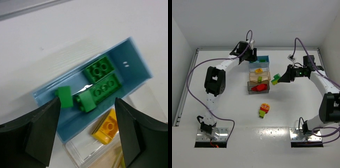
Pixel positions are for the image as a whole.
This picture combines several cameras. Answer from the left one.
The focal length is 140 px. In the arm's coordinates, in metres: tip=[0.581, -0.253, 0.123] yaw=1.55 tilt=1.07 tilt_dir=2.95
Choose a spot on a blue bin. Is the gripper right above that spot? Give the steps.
Blue bin: at (134, 67)
Where the gripper would land: (72, 104)
Gap right in the image ≈ 0.097 m
Gap up in the image ≈ 0.063 m
Image right, in the arm's axes = (cos(yaw), sin(yaw)) = (cos(1.55), sin(1.55)) = (0.021, 1.000)
Image up, in the arm's axes = (-sin(yaw), cos(yaw)) = (-1.000, 0.021)
Move = gap right × image right + gap up × image up = 0.097 × (0.021, 1.000) + 0.063 × (-1.000, 0.021) = (-0.061, 0.098) m
Target = tip + move = (0.581, -0.253) + (-0.061, 0.098) = (0.520, -0.155) m
Distance to move = √((-0.061)² + 0.098²) = 0.115 m
Lined up (within 0.02 m)? 0.115 ≥ 0.02, so no
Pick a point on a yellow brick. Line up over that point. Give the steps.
Yellow brick: at (107, 127)
Where the gripper would land: (72, 104)
Gap right in the image ≈ 0.060 m
Gap up in the image ≈ -0.041 m
Image right, in the arm's axes = (cos(yaw), sin(yaw)) = (cos(1.55), sin(1.55)) = (0.021, 1.000)
Image up, in the arm's axes = (-sin(yaw), cos(yaw)) = (-1.000, 0.021)
Move = gap right × image right + gap up × image up = 0.060 × (0.021, 1.000) + (-0.041) × (-1.000, 0.021) = (0.042, 0.059) m
Target = tip + move = (0.581, -0.253) + (0.042, 0.059) = (0.623, -0.194) m
Distance to move = √(0.042² + 0.059²) = 0.072 m
Lined up to begin with (within 0.02 m)? 0.072 ≥ 0.02, so no
